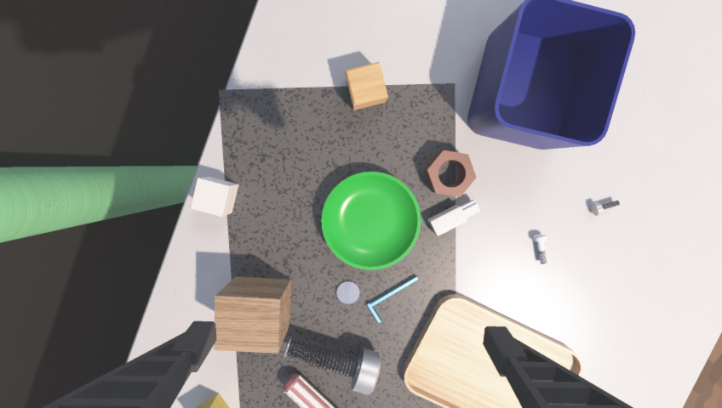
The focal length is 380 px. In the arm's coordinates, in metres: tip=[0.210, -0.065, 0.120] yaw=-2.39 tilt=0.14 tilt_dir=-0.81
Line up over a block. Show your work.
Block: pixel (252, 314)
Going straight down, the gripper lands at: (353, 238)
Gap right in the image ~ -0.081 m
Gap up in the image ~ -0.056 m
Image right, in the arm's axes = (cos(yaw), sin(yaw)) = (cos(-2.39), sin(-2.39)) = (-0.731, -0.683)
Image up, in the arm's axes = (-sin(yaw), cos(yaw)) = (0.683, -0.731)
Move = gap right * image right + gap up * image up = -0.081 * (-0.731, -0.683) + (-0.056) * (0.683, -0.731) = (0.021, 0.096) m
New position = tip + move = (0.210, -0.065) + (0.021, 0.096) = (0.231, 0.031) m
Length of the move = sqrt(0.021**2 + 0.096**2) = 0.098 m
Already lined up (within 0.02 m)? 0.098 >= 0.02, so no
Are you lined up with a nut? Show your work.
Nut: pixel (463, 176)
Going straight down, the gripper lands at: (353, 238)
Gap right in the image ~ 0.098 m
Gap up in the image ~ 0.060 m
Image right, in the arm's axes = (cos(yaw), sin(yaw)) = (cos(-2.39), sin(-2.39)) = (-0.731, -0.683)
Image up, in the arm's axes = (-sin(yaw), cos(yaw)) = (0.683, -0.731)
Move = gap right * image right + gap up * image up = 0.098 * (-0.731, -0.683) + 0.060 * (0.683, -0.731) = (-0.031, -0.111) m
New position = tip + move = (0.210, -0.065) + (-0.031, -0.111) = (0.179, -0.176) m
Length of the move = sqrt((-0.031)**2 + (-0.111)**2) = 0.115 m
Lined up (within 0.02 m)? 0.115 >= 0.02, so no
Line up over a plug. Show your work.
Plug: pixel (453, 217)
Going straight down, the gripper lands at: (353, 238)
Gap right in the image ~ 0.091 m
Gap up in the image ~ 0.023 m
Image right, in the arm's axes = (cos(yaw), sin(yaw)) = (cos(-2.39), sin(-2.39)) = (-0.731, -0.683)
Image up, in the arm's axes = (-sin(yaw), cos(yaw)) = (0.683, -0.731)
Move = gap right * image right + gap up * image up = 0.091 * (-0.731, -0.683) + 0.023 * (0.683, -0.731) = (-0.051, -0.079) m
New position = tip + move = (0.210, -0.065) + (-0.051, -0.079) = (0.159, -0.144) m
Length of the move = sqrt((-0.051)**2 + (-0.079)**2) = 0.094 m
Already lined up (within 0.02 m)? 0.094 >= 0.02, so no
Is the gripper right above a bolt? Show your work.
Bolt: pixel (340, 363)
Going straight down, the gripper lands at: (353, 238)
Gap right in the image ~ -0.009 m
Gap up in the image ~ -0.112 m
Image right, in the arm's axes = (cos(yaw), sin(yaw)) = (cos(-2.39), sin(-2.39)) = (-0.731, -0.683)
Image up, in the arm's axes = (-sin(yaw), cos(yaw)) = (0.683, -0.731)
Move = gap right * image right + gap up * image up = -0.009 * (-0.731, -0.683) + (-0.112) * (0.683, -0.731) = (-0.070, 0.088) m
New position = tip + move = (0.210, -0.065) + (-0.070, 0.088) = (0.140, 0.023) m
Length of the move = sqrt((-0.070)**2 + 0.088**2) = 0.112 m
Lined up (within 0.02 m)? 0.112 >= 0.02, so no
